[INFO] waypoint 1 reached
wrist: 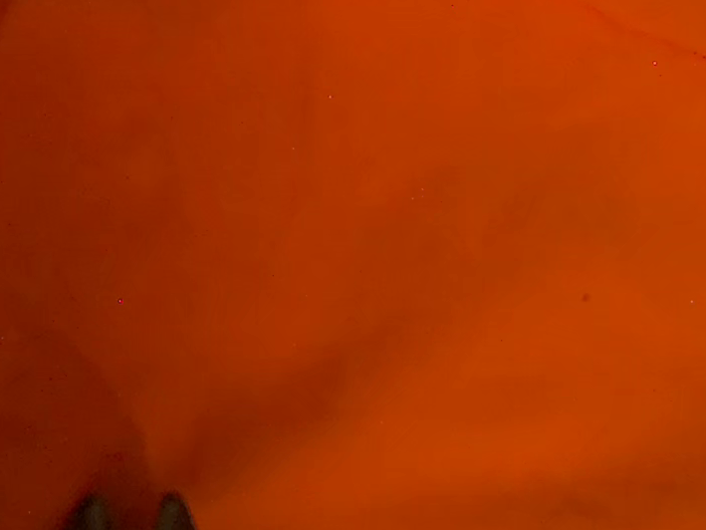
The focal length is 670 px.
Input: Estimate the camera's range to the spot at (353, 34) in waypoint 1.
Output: Depth: 11.2 cm.
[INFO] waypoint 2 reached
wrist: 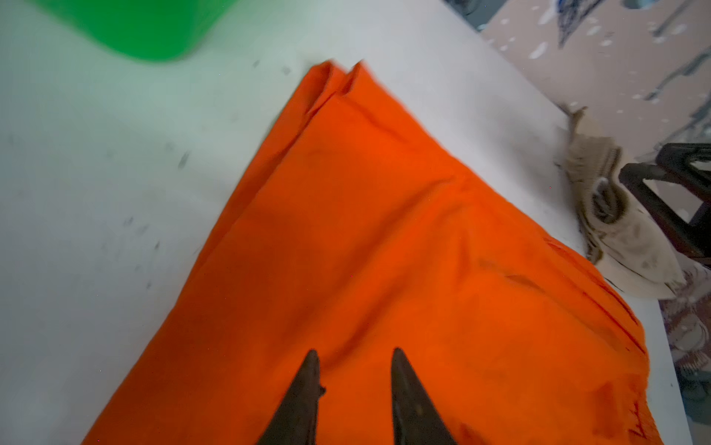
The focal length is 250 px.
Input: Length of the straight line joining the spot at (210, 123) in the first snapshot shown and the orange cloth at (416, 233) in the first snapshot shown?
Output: About 4.2 cm apart.
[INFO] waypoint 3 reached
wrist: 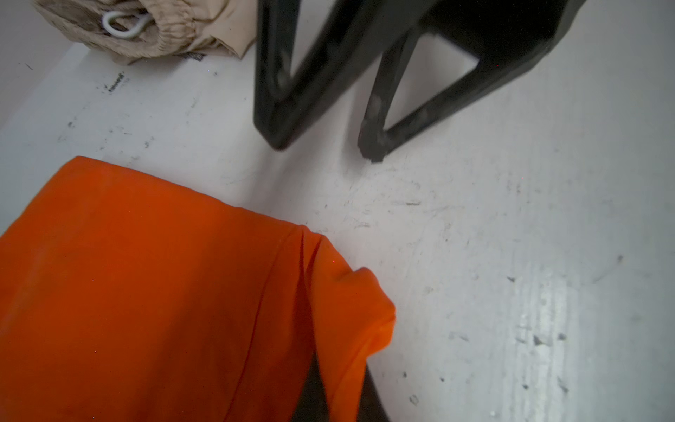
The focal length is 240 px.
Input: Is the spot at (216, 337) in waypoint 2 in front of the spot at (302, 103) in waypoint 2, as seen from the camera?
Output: Yes.
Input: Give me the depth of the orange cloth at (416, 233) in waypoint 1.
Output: That's 12.3 cm.
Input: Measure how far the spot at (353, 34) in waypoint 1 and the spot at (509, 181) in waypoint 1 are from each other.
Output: 4.0 cm or so.
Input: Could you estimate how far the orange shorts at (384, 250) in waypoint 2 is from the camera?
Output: Somewhere near 20.5 cm.
